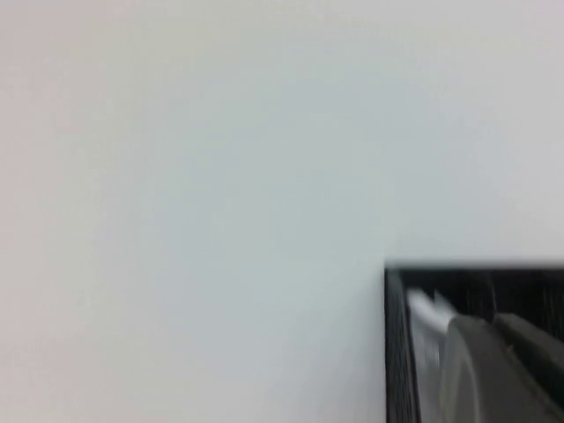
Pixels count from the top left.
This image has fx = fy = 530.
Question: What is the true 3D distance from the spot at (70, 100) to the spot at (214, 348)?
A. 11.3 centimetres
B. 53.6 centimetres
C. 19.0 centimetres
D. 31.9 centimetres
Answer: D.

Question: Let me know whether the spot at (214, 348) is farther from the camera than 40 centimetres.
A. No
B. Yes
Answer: B.

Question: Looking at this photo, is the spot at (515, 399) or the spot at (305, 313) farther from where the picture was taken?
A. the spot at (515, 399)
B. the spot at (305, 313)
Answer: B.

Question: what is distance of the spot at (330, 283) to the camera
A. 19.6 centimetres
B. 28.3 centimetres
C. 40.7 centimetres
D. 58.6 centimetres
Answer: D.

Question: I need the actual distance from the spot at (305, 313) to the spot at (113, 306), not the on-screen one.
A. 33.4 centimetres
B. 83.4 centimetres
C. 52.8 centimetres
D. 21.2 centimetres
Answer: D.

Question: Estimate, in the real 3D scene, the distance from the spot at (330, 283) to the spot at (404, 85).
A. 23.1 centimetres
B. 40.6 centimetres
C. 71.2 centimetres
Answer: A.

